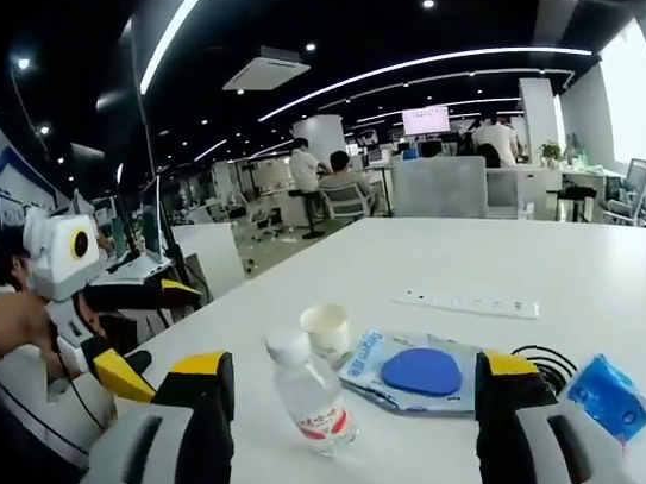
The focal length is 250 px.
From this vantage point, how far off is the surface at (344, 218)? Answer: 320.3 cm
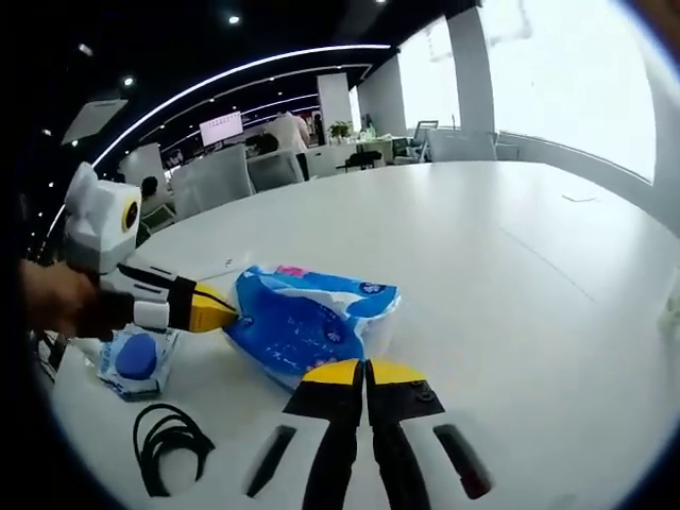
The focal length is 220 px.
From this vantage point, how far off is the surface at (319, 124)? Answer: 480.3 cm
